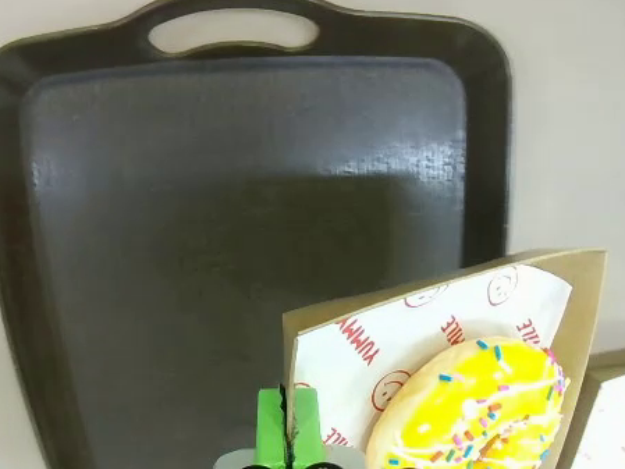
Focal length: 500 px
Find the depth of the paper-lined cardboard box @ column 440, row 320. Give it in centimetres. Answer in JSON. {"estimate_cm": 16.0}
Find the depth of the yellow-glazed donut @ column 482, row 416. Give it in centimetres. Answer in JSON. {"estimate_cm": 16.0}
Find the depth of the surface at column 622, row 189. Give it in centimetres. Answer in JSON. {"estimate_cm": 29.4}
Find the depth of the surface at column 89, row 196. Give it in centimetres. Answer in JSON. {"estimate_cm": 26.5}
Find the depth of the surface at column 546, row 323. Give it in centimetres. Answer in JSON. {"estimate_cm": 17.9}
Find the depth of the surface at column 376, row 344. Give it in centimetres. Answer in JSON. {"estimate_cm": 15.4}
